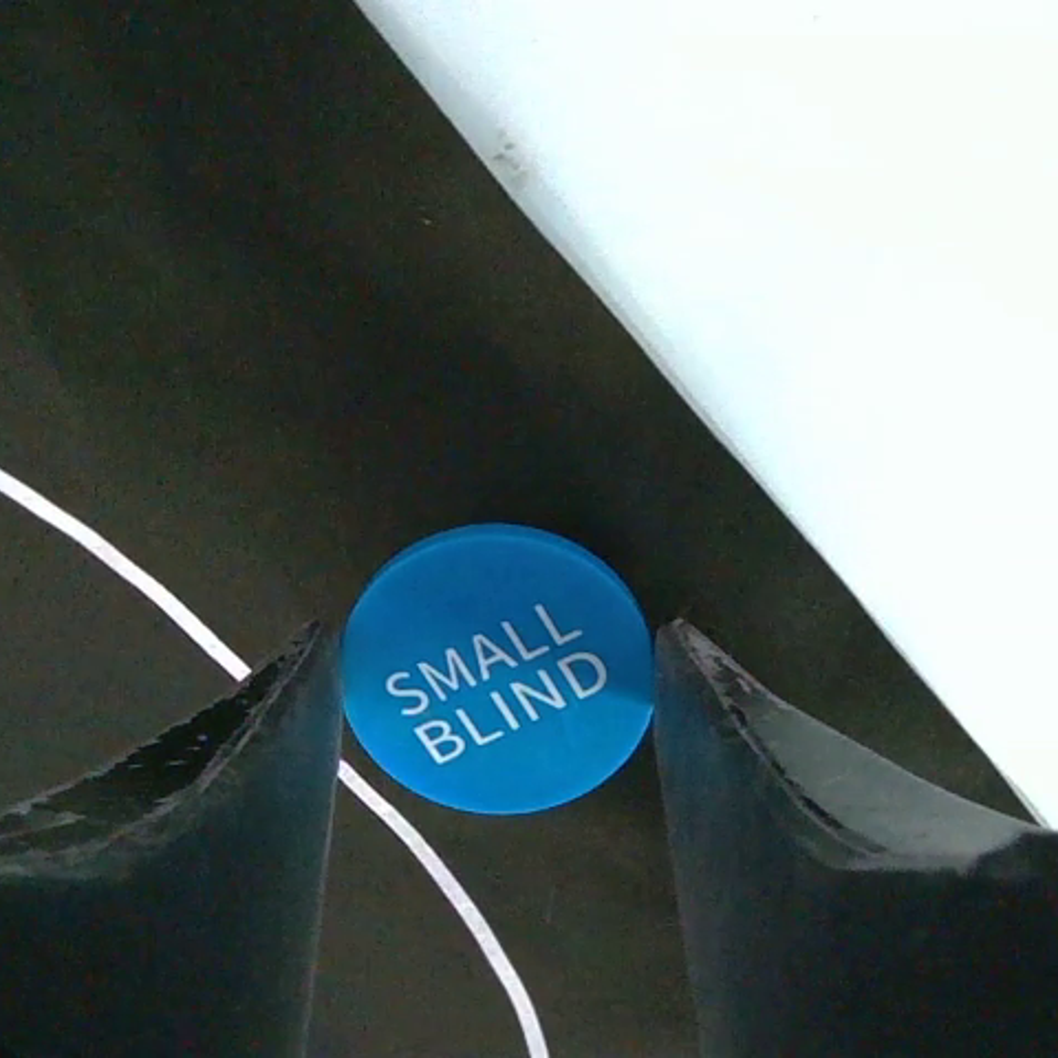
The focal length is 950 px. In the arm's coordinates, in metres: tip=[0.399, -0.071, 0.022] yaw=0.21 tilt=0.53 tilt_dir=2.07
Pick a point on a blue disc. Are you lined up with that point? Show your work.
Blue disc: pixel (499, 640)
Spot straight below the gripper: (500, 641)
Error right in the picture ≈ 0.000 m
Error up in the picture ≈ 0.000 m
Picture right, in the arm's axes = (cos(yaw), sin(yaw)) = (cos(0.21), sin(0.21)) = (0.978, 0.208)
Picture up, in the arm's axes = (-sin(yaw), cos(yaw)) = (-0.208, 0.978)
Move = error right · picture right + error up · picture up = 0.000 · (0.978, 0.208) + 0.000 · (-0.208, 0.978) = (0.000, 0.000) m
New position = tip + move = (0.399, -0.071) + (0.000, 0.000) = (0.399, -0.071) m
Length of the move = √(0.000² + 0.000²) = 0.000 m
Lined up (within 0.02 m)? 0.000 < 0.02, so yes
